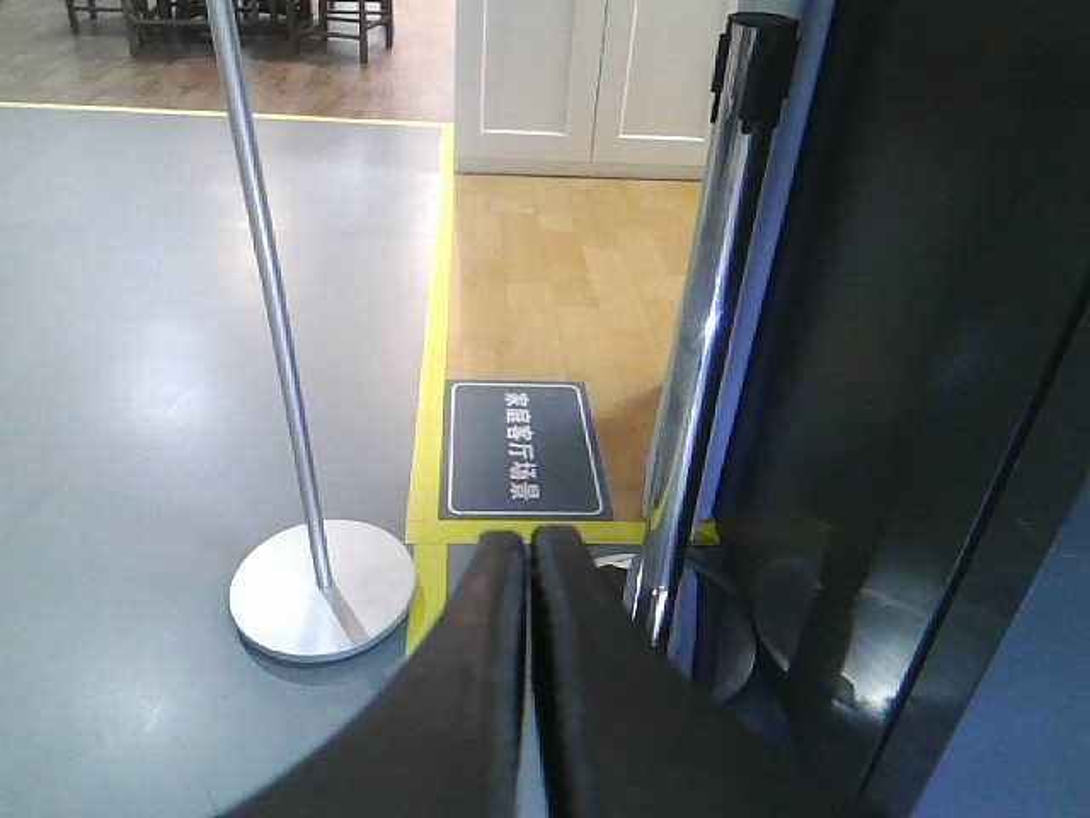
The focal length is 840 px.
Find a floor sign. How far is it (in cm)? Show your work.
Pixel: (523, 450)
Edges: (447, 448), (597, 451)
Size in the image = sqrt((597 - 447)^2 + (451 - 448)^2) = 150 px
Actual size: about 29.3 cm
Depth = focal length * actual size / size in the image = 840 * 29.3 / 150 = 164.1 cm
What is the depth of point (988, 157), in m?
0.71
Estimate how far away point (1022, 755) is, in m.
0.77
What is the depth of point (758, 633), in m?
1.25
